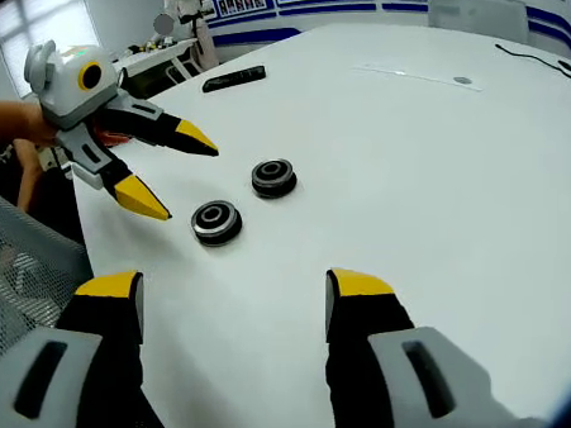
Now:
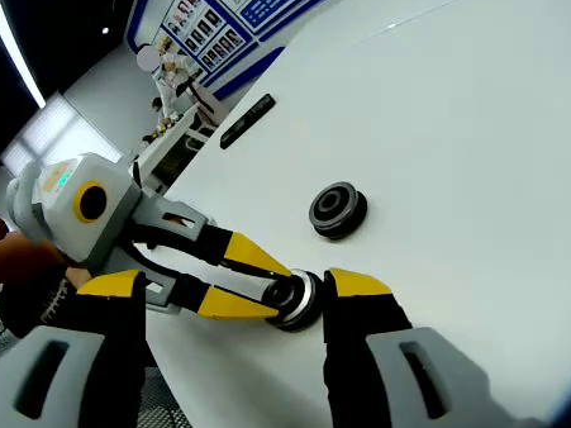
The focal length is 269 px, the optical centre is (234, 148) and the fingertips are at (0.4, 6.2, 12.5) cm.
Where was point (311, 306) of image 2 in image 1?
[227, 231]
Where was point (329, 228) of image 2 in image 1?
[262, 186]
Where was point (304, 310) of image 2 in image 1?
[220, 232]
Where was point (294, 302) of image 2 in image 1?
[216, 222]
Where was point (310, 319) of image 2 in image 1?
[222, 240]
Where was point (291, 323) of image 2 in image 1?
[206, 236]
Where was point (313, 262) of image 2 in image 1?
[240, 204]
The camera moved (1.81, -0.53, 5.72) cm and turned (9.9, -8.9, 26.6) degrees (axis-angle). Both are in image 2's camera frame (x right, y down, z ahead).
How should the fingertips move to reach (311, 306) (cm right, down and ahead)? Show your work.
Match in image 1: (227, 231)
Lens distortion: too large to triangulate
Depth ≈ 13.5 cm
Right of the camera ≈ 4.6 cm
Down from the camera ≈ 9.3 cm
From the fingertips = (right, down, depth) − fingertips = (4.6, 9.3, 13.5) − (0.4, 6.2, 12.5) = (4.2, 3.1, 1.0) cm
Between the fingers? no
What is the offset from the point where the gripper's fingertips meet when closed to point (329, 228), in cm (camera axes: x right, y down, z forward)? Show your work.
Match in image 1: (262, 186)
Lens distortion: too large to triangulate
Depth ≈ 17.3 cm
Right of the camera ≈ 6.6 cm
Down from the camera ≈ 5.6 cm
From the fingertips = (right, down, depth) − fingertips = (6.6, 5.6, 17.3) − (0.4, 6.2, 12.5) = (6.2, -0.6, 4.8) cm
Between the fingers? no
